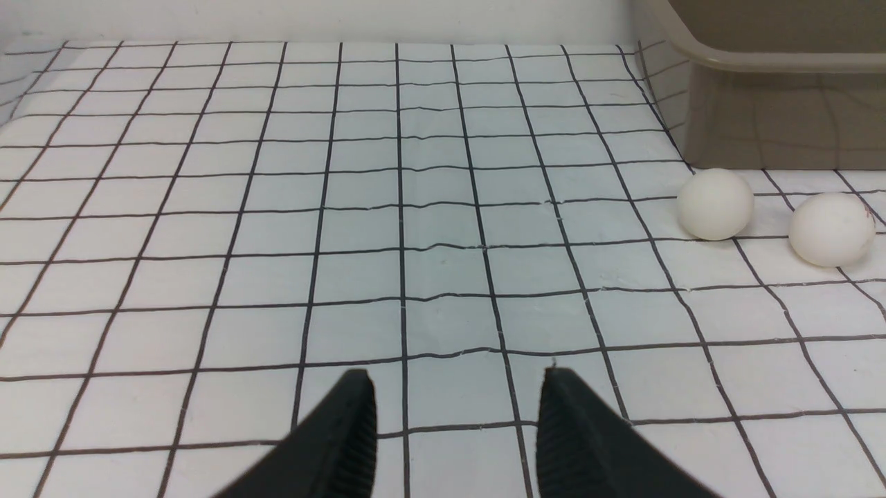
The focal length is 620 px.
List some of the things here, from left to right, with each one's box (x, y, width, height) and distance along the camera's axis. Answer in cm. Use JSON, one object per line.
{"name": "brown plastic bin", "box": [633, 0, 253, 169], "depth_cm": 35.6}
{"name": "white ball", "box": [677, 169, 77, 72], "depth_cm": 34.7}
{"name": "white ball", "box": [788, 193, 88, 74], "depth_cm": 33.1}

